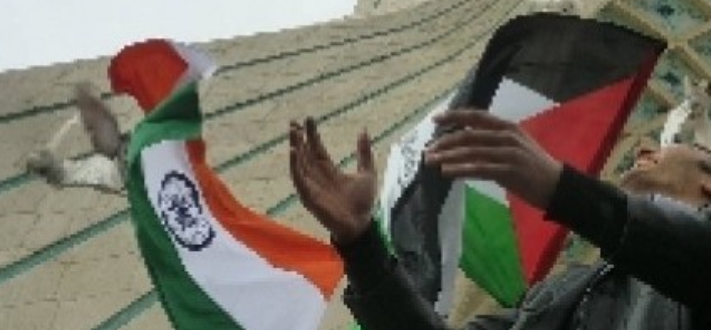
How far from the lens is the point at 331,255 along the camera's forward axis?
2899 mm

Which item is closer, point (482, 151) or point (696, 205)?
point (482, 151)

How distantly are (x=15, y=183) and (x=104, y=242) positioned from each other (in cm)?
33

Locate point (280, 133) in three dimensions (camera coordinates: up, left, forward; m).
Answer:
(0.11, 0.25, 5.27)

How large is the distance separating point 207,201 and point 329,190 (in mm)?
1453

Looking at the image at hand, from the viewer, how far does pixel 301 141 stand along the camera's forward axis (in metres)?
1.51

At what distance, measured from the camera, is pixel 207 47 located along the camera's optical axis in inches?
226

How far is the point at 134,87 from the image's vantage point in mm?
3183

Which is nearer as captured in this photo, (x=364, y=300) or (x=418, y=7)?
(x=364, y=300)

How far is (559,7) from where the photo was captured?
633 centimetres

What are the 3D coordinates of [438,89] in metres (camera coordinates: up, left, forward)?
(0.28, -0.31, 5.88)

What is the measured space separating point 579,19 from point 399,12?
447 cm

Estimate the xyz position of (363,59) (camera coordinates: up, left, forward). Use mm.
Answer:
(411, -29, 6119)

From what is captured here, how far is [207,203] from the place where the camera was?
2.92 meters

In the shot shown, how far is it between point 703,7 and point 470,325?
6231mm

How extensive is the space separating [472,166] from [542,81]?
1.11m

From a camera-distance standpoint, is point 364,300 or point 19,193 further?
point 19,193

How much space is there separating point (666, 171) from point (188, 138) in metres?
1.44

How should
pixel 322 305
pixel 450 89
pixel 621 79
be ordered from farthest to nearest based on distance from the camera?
pixel 450 89 > pixel 322 305 > pixel 621 79

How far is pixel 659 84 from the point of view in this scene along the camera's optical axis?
23.4 ft

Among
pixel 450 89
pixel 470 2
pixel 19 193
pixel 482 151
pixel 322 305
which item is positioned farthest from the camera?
pixel 470 2

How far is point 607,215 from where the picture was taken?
51.4 inches

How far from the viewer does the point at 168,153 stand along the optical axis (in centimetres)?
291
